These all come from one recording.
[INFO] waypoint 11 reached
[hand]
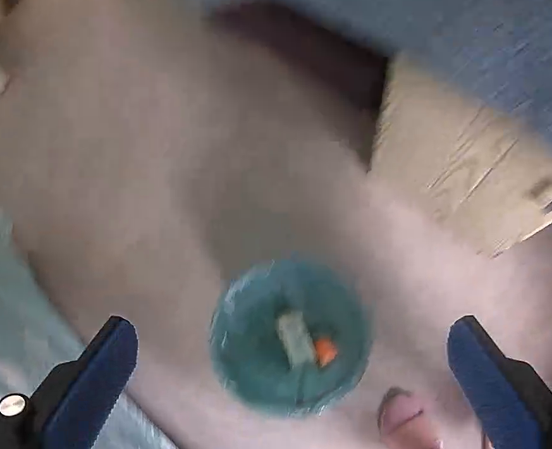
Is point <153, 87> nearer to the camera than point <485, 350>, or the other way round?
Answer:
Point <485, 350>
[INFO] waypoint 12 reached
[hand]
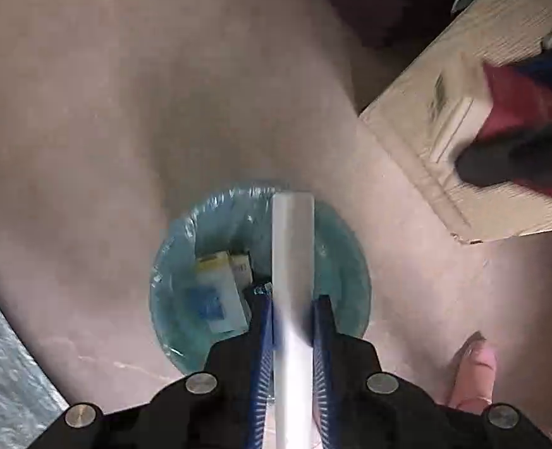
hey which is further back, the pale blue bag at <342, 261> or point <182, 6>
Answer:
Point <182, 6>
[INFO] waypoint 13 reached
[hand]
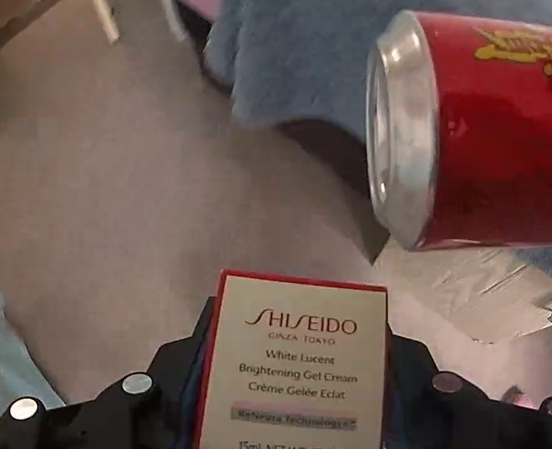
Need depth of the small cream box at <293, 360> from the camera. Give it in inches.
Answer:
3.1 in
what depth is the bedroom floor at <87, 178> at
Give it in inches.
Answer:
41.0 in
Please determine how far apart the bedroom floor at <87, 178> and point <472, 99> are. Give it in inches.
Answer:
44.8 in
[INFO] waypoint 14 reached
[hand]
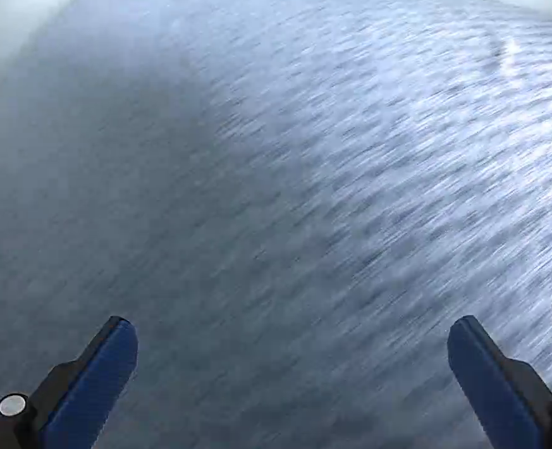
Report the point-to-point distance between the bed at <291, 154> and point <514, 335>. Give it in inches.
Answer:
8.7 in
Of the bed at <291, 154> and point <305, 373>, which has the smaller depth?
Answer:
Point <305, 373>
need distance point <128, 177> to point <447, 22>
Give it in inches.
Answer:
18.5 in
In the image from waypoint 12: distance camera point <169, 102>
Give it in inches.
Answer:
25.9 in
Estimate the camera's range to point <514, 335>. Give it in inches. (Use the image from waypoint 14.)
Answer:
8.7 in
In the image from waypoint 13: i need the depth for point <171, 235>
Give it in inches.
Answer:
37.3 in
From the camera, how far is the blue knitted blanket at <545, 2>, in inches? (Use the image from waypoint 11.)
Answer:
7.2 in
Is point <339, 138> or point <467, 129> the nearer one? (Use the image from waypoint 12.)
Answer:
Point <467, 129>
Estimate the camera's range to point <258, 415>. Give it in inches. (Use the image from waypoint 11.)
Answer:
29.0 in
